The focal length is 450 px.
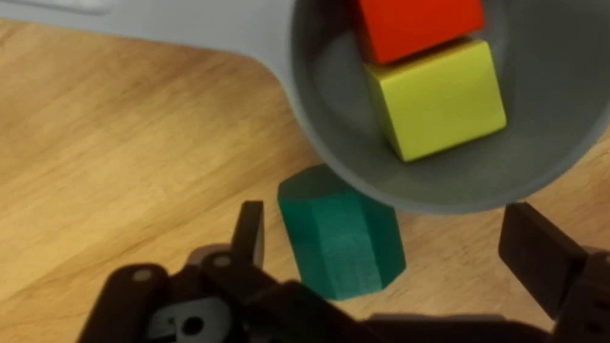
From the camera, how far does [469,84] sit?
0.13 meters

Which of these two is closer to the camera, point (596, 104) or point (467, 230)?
point (596, 104)

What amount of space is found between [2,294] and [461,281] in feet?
0.63

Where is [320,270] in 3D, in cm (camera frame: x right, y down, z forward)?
(0.5, 3.3, 14.7)

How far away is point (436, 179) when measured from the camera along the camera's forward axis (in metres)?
0.13

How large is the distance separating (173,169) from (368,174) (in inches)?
3.30

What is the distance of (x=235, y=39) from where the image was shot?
10.4 cm

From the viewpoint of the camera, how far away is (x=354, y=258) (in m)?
0.14

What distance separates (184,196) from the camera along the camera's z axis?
0.574 feet

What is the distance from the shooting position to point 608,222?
18.3 cm

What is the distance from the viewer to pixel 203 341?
0.12 meters

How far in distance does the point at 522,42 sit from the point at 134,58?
134 mm

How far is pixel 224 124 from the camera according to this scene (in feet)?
0.55

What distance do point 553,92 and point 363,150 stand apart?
0.06 m

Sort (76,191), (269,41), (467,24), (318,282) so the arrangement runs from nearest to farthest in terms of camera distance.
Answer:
(269,41) < (467,24) < (318,282) < (76,191)

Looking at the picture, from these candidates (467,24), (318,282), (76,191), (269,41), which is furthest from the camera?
(76,191)

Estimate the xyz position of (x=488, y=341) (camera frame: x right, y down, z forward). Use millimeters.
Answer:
(37, 34, 91)

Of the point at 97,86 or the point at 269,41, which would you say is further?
the point at 97,86

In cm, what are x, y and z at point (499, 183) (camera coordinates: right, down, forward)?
(5.3, 0.3, 12.2)

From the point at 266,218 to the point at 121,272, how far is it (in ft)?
0.25

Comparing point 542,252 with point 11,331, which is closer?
point 542,252

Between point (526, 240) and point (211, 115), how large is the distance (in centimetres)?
11.7

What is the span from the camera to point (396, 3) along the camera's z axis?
12.4cm
